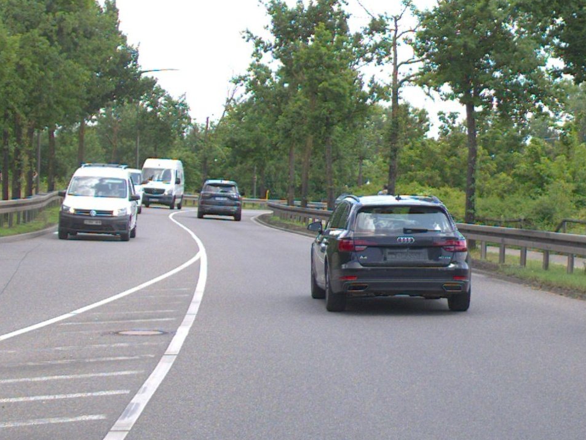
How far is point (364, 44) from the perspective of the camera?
72127 mm

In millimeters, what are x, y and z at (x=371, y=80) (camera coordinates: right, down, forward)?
(2661, -4731, 71824)

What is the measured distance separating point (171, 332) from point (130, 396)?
6778 mm

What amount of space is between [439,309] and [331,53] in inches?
1751

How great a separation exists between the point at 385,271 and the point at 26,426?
11.3 m

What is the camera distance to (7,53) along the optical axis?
47543 mm

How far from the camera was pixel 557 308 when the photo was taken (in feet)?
89.8

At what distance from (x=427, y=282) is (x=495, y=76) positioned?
24.4 metres

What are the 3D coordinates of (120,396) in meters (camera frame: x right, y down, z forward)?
(-1.27, 1.30, 15.65)

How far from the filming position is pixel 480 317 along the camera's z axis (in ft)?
83.5

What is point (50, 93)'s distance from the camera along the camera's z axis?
71782 mm

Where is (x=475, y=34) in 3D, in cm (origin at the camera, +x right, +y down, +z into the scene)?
(404, -410, 4669)

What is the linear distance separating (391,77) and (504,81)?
25.1 meters

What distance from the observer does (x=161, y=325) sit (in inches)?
930

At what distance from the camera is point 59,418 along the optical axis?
14.2 metres

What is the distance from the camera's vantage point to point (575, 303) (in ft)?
93.1

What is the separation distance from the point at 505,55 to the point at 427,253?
24.5 meters

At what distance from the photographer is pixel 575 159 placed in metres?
66.4
